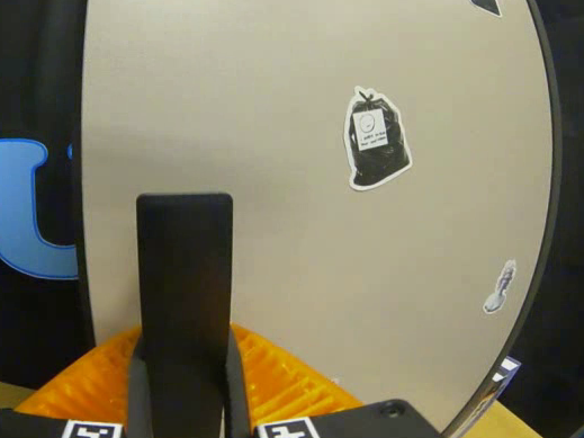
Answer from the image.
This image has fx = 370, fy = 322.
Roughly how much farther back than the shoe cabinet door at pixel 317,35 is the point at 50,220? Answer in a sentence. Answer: The front-to-back separation from the shoe cabinet door at pixel 317,35 back to the point at 50,220 is 13 inches.
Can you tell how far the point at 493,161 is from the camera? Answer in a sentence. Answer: The range from the camera to the point at 493,161 is 9 inches.
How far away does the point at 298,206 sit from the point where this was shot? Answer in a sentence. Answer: The point at 298,206 sits 7 inches from the camera.
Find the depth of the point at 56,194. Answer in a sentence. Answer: Looking through the camera, the point at 56,194 is about 20 inches away.
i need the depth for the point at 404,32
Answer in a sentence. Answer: Relative to the camera, the point at 404,32 sits at a depth of 7 inches.
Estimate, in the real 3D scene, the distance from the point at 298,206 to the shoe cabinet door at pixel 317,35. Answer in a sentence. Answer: The distance separating the point at 298,206 and the shoe cabinet door at pixel 317,35 is roughly 4 inches.
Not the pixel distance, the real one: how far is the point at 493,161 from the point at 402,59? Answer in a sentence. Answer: Taking depth into account, the point at 493,161 and the point at 402,59 are 4 inches apart.
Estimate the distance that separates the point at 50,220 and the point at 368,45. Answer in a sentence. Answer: The distance from the point at 50,220 to the point at 368,45 is 22 inches.
